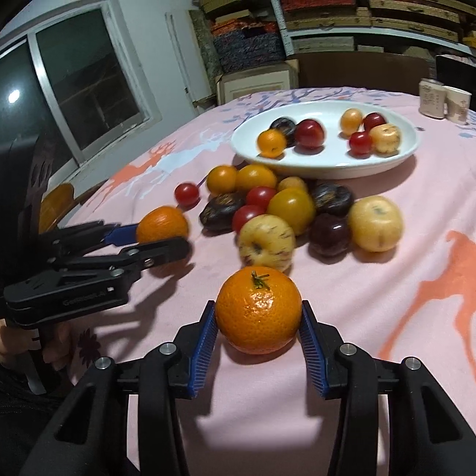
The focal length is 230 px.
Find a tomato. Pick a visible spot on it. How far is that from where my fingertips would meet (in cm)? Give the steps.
Where the fingertips would meet: at (261, 311), depth ≈ 12.9 cm
Tomato: at (236, 222), depth ≈ 17.7 cm
Forward = object depth - fingertip depth = 17.7 - 12.9 = 4.8 cm
Right of the fingertips ≈ -1.9 cm
Down from the fingertips ≈ -5.8 cm
Total distance = √(forward² + right² + down²) = √(4.8² + (-1.9)² + (-5.8)²) = 7.8 cm
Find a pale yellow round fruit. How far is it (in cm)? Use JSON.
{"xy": [374, 219], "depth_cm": 13.8}
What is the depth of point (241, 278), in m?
0.11
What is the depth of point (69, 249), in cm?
13.7
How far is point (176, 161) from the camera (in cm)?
35.8
